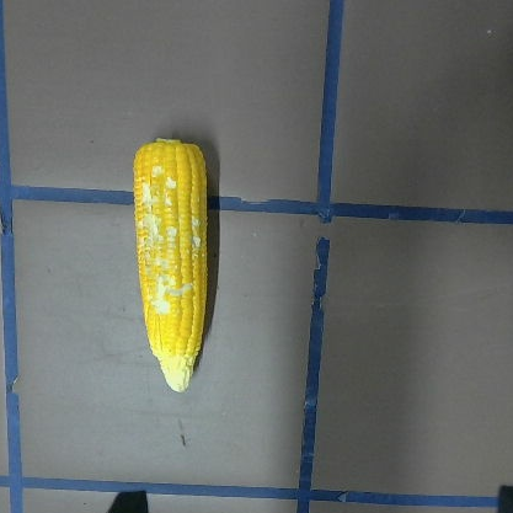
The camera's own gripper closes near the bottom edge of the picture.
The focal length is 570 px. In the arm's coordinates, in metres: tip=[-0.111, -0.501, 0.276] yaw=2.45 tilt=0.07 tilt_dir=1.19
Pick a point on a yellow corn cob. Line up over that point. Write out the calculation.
Yellow corn cob: pixel (170, 203)
Going straight down, the gripper lands at: (284, 306)
Error right in the image ≈ -0.075 m
Error up in the image ≈ 0.082 m
Image right, in the arm's axes = (cos(yaw), sin(yaw)) = (cos(2.45), sin(2.45)) = (-0.770, 0.638)
Image up, in the arm's axes = (-sin(yaw), cos(yaw)) = (-0.638, -0.770)
Move = error right × image right + error up × image up = -0.075 × (-0.770, 0.638) + 0.082 × (-0.638, -0.770) = (0.005, -0.111) m
New position = tip + move = (-0.111, -0.501) + (0.005, -0.111) = (-0.106, -0.612) m
Distance to move = √(0.005² + (-0.111)²) = 0.111 m
Lined up before the move (within 0.02 m)? 0.111 ≥ 0.02, so no
